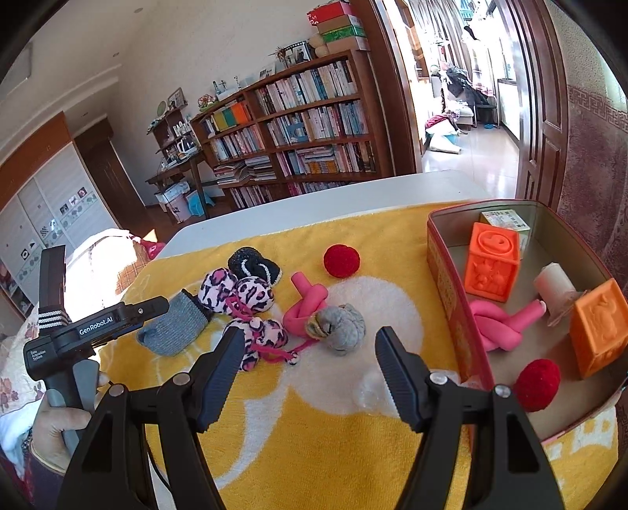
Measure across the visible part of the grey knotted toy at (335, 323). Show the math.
True size ≈ 4.6 cm
Opposite edges: (316, 311), (361, 340)
Size in pixels = √((361 − 316)² + (340 − 311)²) = 54 px
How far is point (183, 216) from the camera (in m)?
2.78
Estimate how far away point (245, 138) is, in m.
1.69
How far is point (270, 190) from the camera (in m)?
1.94
